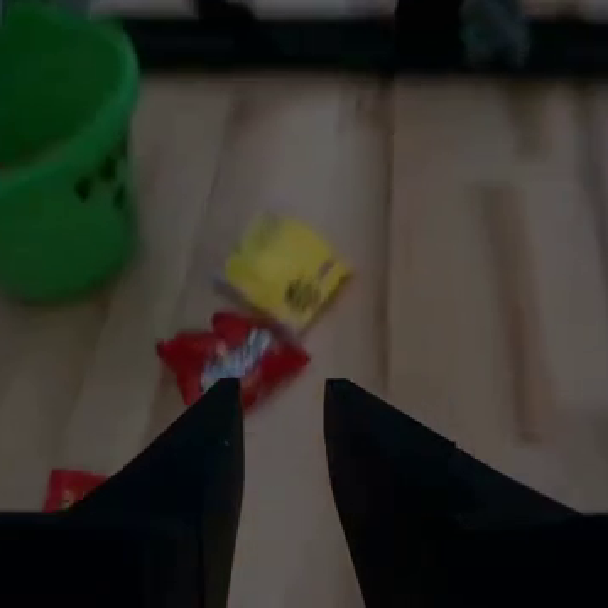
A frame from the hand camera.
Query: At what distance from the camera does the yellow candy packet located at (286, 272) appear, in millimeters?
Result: 358 mm
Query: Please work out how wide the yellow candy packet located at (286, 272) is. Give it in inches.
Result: 2.8 in
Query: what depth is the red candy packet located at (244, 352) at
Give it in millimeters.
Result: 324 mm
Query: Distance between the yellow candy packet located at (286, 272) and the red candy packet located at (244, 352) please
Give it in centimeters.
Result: 6.6 cm
